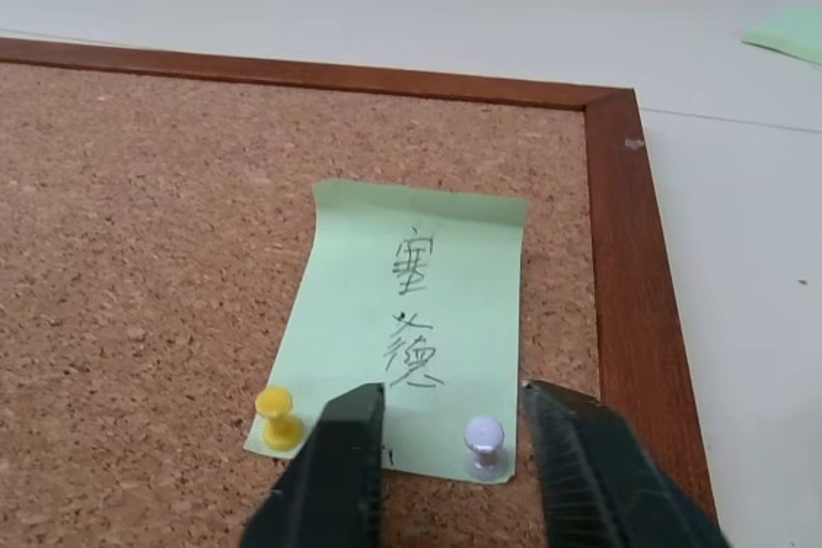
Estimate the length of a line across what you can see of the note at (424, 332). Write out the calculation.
Actual size ≈ 5.0 cm
Edge pixels: (291, 318), (517, 342)
Size in the image = √((517 − 291)² + (342 − 318)²) = 227 px
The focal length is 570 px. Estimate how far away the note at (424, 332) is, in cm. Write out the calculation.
Depth = focal length × actual size / size in the image = 570 × 5.0 / 227 = 12.6 cm
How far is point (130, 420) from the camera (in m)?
0.11
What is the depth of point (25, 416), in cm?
11.1
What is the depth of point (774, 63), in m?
0.26
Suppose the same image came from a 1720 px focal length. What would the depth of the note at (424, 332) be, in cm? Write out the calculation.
Depth = focal length × actual size / size in the image = 1720 × 5.0 / 227 = 37.9 cm
